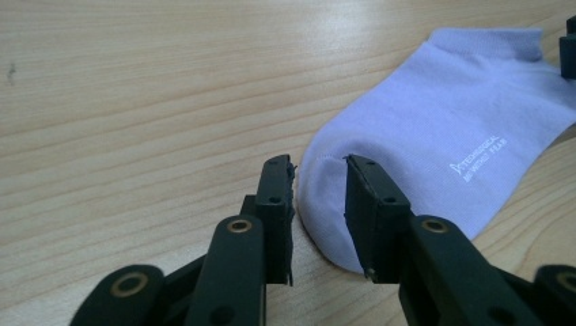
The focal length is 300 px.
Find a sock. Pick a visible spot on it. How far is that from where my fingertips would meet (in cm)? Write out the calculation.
Where the fingertips would meet: at (313, 182), depth ≈ 11.4 cm
Sock: at (457, 122), depth ≈ 14.5 cm
Ahead = object depth - fingertip depth = 14.5 - 11.4 = 3.1 cm
Right of the fingertips ≈ 7.4 cm
Down from the fingertips ≈ -2.7 cm
Straight-line distance = √(ahead² + right² + down²) = √(3.1² + 7.4² + (-2.7)²) = 8.5 cm
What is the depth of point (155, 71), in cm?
15.7
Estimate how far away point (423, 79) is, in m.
0.163
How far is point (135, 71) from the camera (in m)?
0.156
